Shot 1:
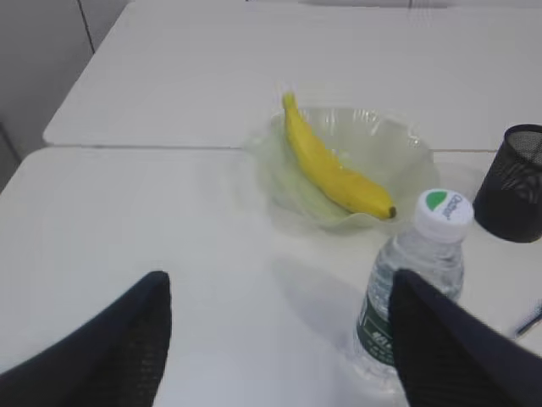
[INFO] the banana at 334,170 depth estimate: 48cm
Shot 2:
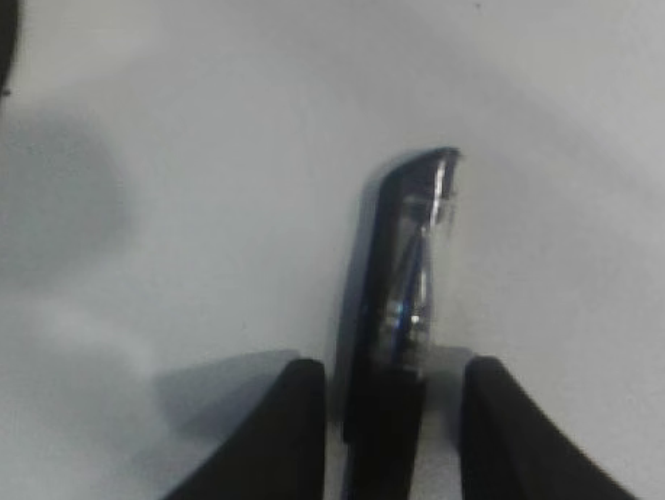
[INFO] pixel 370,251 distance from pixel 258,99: 3cm
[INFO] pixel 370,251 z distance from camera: 12cm
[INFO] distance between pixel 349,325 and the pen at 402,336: 1cm
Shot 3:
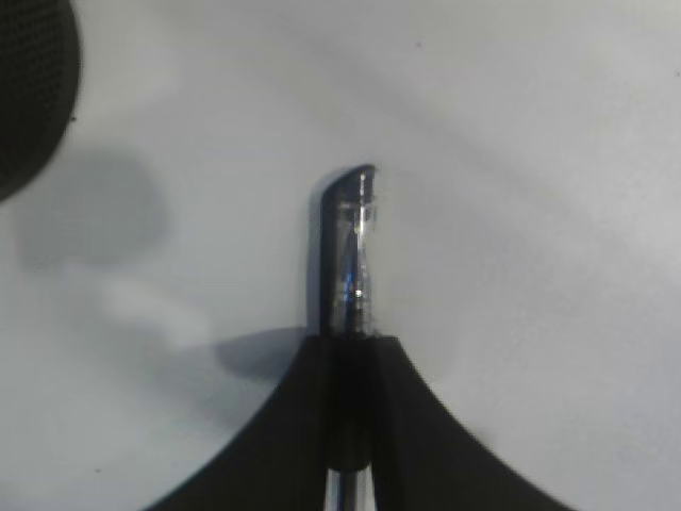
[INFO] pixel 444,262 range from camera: 12cm
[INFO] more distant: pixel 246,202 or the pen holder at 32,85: pixel 246,202
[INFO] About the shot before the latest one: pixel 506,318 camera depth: 12cm
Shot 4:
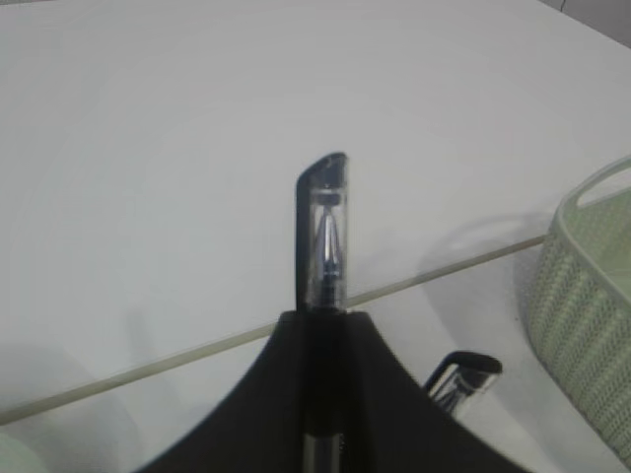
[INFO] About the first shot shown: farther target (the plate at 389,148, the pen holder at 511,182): the plate
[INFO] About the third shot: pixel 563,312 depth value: 12cm
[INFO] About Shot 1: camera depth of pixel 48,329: 36cm
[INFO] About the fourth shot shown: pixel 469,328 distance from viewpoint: 30cm
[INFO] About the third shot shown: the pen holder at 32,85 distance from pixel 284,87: 5cm
